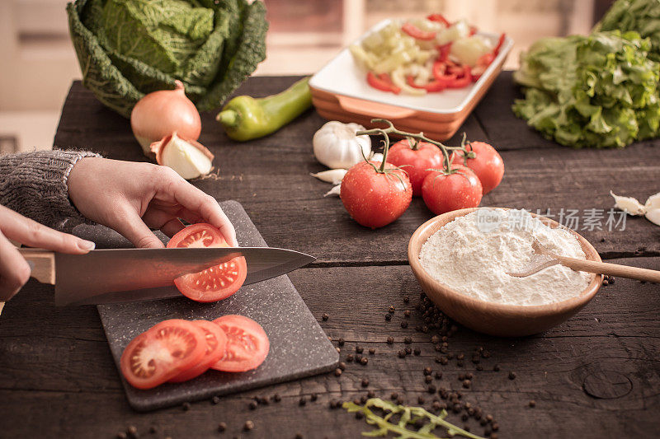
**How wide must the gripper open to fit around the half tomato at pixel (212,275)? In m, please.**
Edge to edge, the half tomato at pixel (212,275) spans 0.062 meters.

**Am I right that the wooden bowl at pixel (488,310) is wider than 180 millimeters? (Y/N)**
N

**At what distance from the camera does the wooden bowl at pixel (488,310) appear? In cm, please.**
In this image, the depth of the wooden bowl at pixel (488,310) is roughly 74.4 centimeters.

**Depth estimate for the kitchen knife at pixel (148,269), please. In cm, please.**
The depth of the kitchen knife at pixel (148,269) is 78.2 centimeters.

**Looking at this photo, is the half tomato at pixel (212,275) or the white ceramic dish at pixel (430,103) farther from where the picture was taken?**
Checking the half tomato at pixel (212,275) against the white ceramic dish at pixel (430,103), the farther from the camera turns out to be the white ceramic dish.

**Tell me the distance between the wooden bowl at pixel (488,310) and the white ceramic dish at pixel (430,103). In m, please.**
The direct distance between the wooden bowl at pixel (488,310) and the white ceramic dish at pixel (430,103) works out to 0.499 meters.

